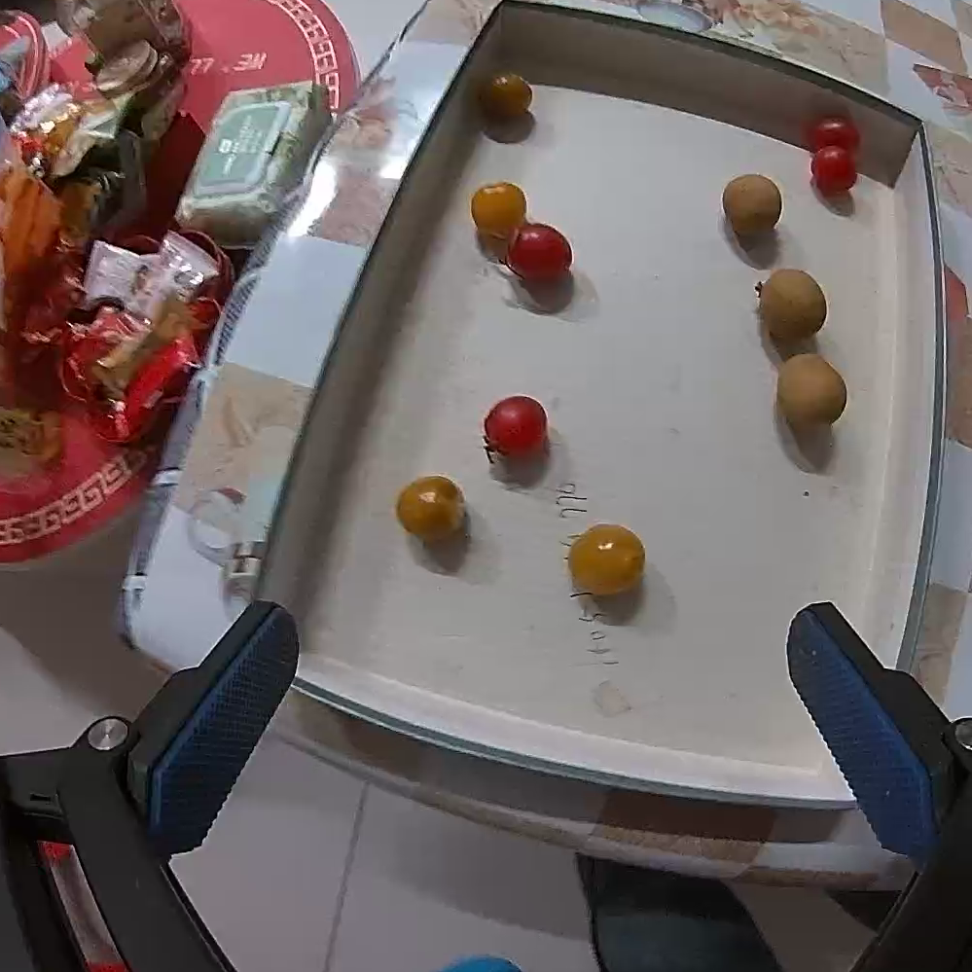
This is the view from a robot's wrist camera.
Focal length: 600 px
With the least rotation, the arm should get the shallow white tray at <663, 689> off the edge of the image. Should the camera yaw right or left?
left

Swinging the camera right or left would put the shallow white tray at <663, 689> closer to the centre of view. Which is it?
right

